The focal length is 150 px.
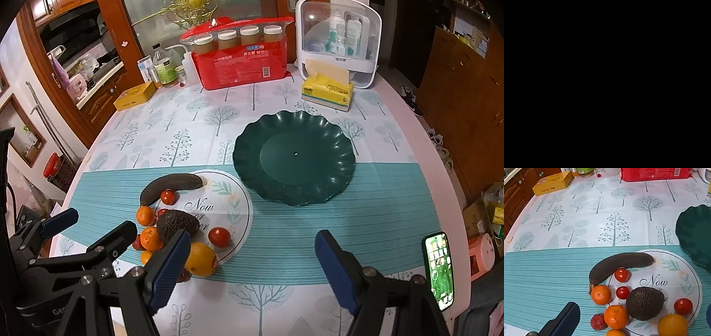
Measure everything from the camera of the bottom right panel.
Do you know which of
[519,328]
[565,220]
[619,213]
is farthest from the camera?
[565,220]

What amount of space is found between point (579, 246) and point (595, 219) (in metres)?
0.105

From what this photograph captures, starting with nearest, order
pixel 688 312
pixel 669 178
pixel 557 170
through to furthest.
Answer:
pixel 688 312 → pixel 669 178 → pixel 557 170

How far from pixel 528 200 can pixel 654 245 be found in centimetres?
168.6

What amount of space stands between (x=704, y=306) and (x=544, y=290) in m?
0.359

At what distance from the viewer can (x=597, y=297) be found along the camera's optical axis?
0.913ft

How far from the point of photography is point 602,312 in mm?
289

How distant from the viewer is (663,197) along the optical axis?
46.4 centimetres

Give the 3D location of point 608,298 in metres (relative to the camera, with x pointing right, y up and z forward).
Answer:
(0.000, -0.088, 0.280)

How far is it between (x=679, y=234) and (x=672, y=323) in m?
0.215

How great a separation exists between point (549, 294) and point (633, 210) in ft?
1.076

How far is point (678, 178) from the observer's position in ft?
1.718

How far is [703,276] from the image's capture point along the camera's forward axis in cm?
28.1

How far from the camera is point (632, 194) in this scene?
498 mm

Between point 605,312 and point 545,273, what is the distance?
0.203 m

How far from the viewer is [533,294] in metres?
0.347

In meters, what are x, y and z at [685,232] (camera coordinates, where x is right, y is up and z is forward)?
(0.194, 0.052, 0.348)

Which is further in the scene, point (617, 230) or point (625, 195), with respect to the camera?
point (625, 195)

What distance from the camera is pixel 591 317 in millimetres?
286

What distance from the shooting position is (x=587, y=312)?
294 millimetres

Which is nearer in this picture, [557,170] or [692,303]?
[692,303]

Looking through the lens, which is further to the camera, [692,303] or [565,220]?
[565,220]

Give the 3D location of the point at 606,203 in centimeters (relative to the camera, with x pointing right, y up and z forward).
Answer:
(-0.7, 15.9, 49.2)
